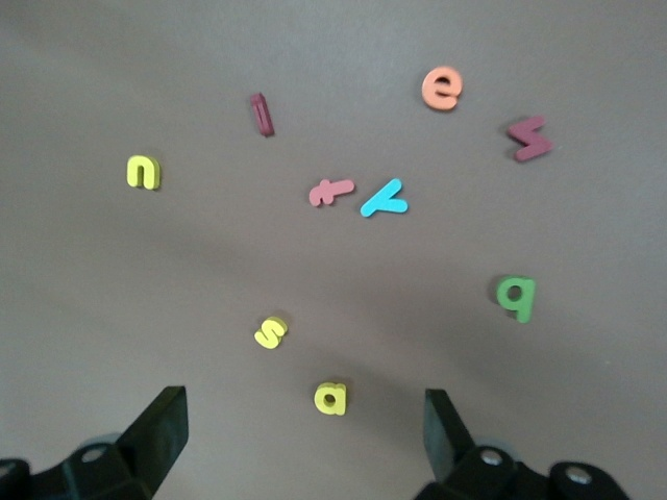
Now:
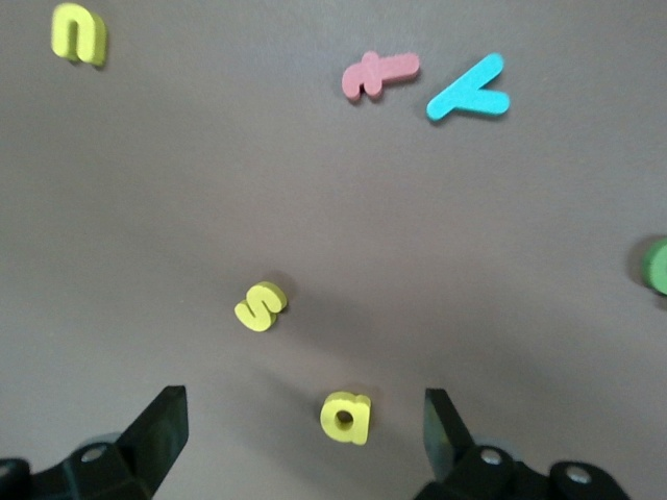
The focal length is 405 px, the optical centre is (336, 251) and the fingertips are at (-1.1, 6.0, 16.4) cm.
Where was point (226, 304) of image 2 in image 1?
[249, 333]
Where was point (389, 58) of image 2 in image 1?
[336, 183]
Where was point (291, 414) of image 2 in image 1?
[295, 398]
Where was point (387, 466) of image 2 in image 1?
[360, 428]
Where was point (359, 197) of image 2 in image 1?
[326, 261]
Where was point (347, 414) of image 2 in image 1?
[331, 396]
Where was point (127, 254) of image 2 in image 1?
[181, 305]
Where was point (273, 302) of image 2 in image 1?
[279, 329]
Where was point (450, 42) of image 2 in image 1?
[370, 172]
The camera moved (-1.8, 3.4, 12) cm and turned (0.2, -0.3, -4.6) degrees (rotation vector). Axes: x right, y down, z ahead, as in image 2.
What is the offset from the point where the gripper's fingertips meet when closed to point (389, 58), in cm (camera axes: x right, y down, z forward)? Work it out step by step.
Same point in image 1: (336, 183)
Lens distortion: small
Corrected for the turn = (336, 183) rotated by (-0.2, 0.3, 4.6) degrees = (344, 185)
Shift in y = 185 - 58 = 127 px
Pixels from centre = 185 - 251 = -66 px
Depth = (focal length * move down - pixels from centre * move ahead) / shift = (405 * 3.4 - (-66) * 12) / 127 = (1377 - (-792)) / 127 = 2169 / 127 = 17.1 cm
Right of the camera = (x - centre x) * depth / focal length = (389 - 336) * 17.1 / 405 = 2.2 cm
Down from the camera = (y - centre y) * depth / focal length = (58 - 251) * 17.1 / 405 = -8.1 cm
From the fingertips = (right, down, depth) - fingertips = (2.2, -8.1, 17.1) - (-1.1, 6.0, 16.4) = (3.3, -14.1, 0.7) cm
Is that point where the fingertips would close? no
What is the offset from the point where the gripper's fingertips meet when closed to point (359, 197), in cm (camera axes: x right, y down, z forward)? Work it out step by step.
Same point in image 1: (326, 261)
Lens distortion: small
Corrected for the turn = (326, 261) rotated by (-0.2, 0.3, 4.6) degrees = (327, 262)
Shift in y = 262 - 197 = 65 px
Pixels from centre = 262 - 251 = 11 px
Depth = (focal length * move down - pixels from centre * move ahead) / shift = (405 * 3.4 - 11 * 12) / 65 = (1377 - 132) / 65 = 1245 / 65 = 19.2 cm
Right of the camera = (x - centre x) * depth / focal length = (359 - 336) * 19.2 / 405 = 1.1 cm
Down from the camera = (y - centre y) * depth / focal length = (197 - 251) * 19.2 / 405 = -2.6 cm
From the fingertips = (right, down, depth) - fingertips = (1.1, -2.6, 19.2) - (-1.1, 6.0, 16.4) = (2.2, -8.6, 2.8) cm
Is that point where the fingertips would close? no
